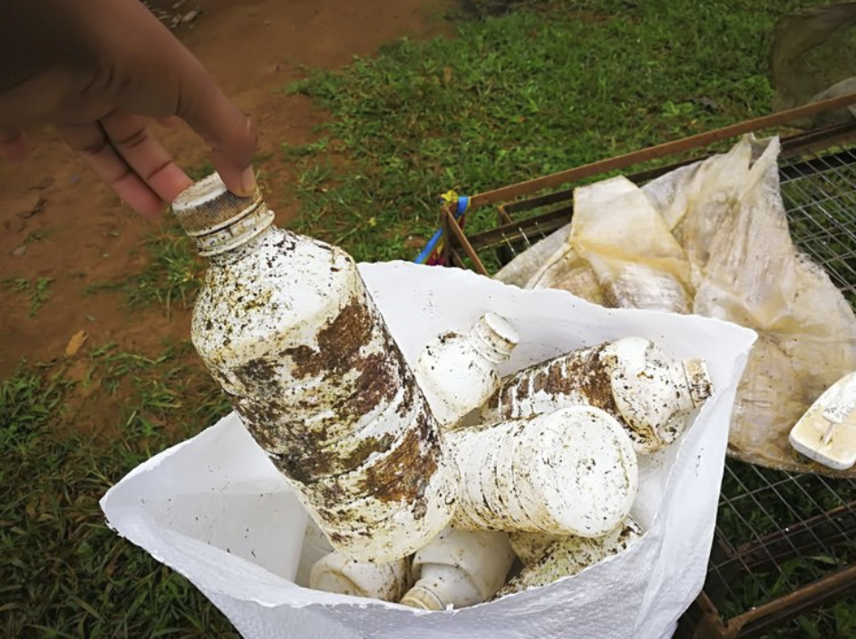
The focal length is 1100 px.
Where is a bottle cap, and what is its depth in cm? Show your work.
Position in the image: (219, 215)
Endpoints: (172, 207), (269, 224)
Apparent span = sqrt((269 - 172)^2 + (224 - 207)^2) = 98 px
Actual span ≈ 4.2 cm
Depth = focal length * actual span / apparent span = 1100 * 4.2 / 98 = 47.1 cm
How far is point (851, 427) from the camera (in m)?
0.672
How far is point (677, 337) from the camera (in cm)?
64.0
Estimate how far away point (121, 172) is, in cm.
58.1
